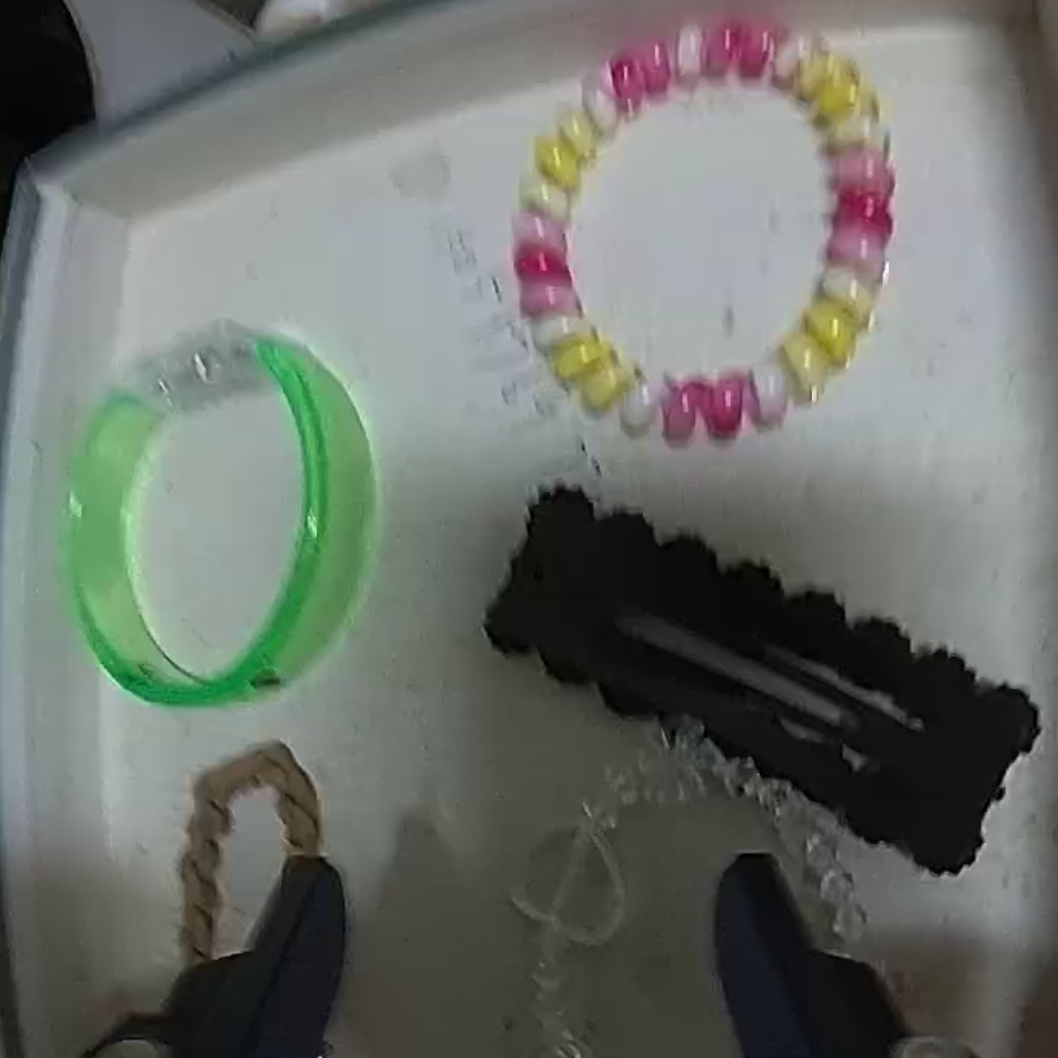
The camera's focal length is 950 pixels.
What's the distance from my viewpoint to the black scalloped snap hair clip at pixel [766, 654], in inches? Digits only.
=> 5.1
Is the width of the black scalloped snap hair clip at pixel [766, 654] above 0.4 inches? (Y/N)
=> Y
